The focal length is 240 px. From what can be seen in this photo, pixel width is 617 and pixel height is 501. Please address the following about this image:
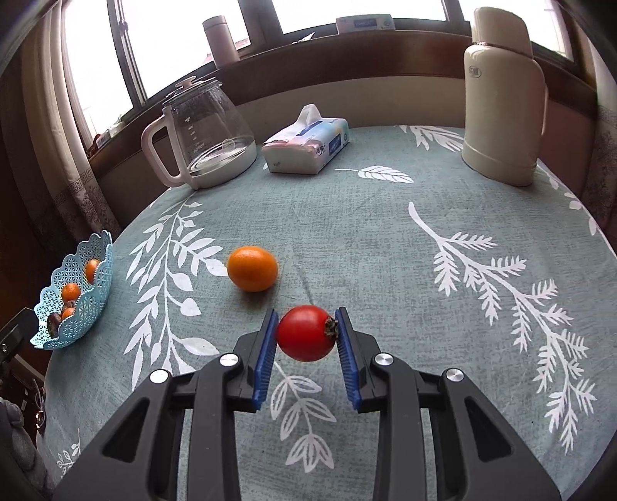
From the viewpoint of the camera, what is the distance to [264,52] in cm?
38.9

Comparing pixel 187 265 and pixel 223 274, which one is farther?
pixel 187 265

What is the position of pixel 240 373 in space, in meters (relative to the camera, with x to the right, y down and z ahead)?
(-0.024, 0.042, 0.074)

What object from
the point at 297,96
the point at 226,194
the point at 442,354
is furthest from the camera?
the point at 297,96

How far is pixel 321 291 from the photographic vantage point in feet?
0.591

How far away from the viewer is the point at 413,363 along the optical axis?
0.123m

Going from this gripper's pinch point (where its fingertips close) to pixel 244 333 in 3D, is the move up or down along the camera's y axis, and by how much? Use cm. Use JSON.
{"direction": "down", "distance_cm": 2.4}

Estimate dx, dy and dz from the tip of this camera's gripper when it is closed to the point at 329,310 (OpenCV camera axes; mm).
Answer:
(15, 4, 38)

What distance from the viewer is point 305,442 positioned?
0.105 meters

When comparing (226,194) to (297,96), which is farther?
(297,96)

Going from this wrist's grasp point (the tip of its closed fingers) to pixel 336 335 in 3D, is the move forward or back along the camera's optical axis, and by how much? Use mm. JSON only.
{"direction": "back", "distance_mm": 21}

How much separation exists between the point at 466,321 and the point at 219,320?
0.611 ft

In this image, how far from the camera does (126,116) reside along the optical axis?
60.6 centimetres

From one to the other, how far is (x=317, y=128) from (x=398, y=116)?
0.249m

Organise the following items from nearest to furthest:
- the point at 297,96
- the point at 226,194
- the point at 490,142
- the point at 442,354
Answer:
the point at 442,354 < the point at 490,142 < the point at 226,194 < the point at 297,96

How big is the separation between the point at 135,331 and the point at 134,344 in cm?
1.7

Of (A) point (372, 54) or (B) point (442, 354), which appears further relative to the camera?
(A) point (372, 54)

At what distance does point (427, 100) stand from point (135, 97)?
0.944 metres

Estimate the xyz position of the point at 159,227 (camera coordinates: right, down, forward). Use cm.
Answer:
(-23.4, -4.3, 32.1)

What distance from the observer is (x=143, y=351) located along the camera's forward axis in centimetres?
17.0

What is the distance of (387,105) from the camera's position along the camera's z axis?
42.8 cm

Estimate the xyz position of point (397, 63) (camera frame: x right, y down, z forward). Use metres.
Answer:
(0.193, -0.409, 0.358)

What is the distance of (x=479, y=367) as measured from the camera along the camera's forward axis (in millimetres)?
105

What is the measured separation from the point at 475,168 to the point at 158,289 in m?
0.428

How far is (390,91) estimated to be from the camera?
40.6 centimetres

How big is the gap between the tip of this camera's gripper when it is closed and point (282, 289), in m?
0.066

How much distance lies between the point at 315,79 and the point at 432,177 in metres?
0.368
